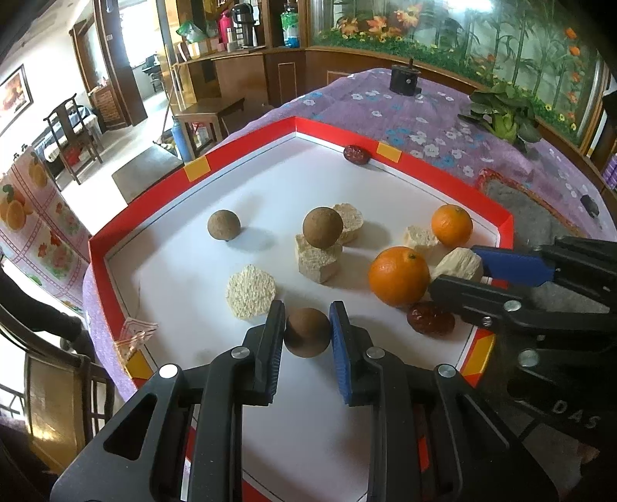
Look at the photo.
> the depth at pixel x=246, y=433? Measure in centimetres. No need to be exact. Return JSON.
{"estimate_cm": 9}
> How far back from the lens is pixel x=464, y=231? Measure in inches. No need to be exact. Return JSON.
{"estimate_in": 6}
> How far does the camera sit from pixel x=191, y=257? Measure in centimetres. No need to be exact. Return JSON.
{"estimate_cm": 16}
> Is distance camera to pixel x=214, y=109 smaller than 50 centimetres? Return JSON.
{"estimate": false}
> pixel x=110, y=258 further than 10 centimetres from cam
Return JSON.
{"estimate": true}
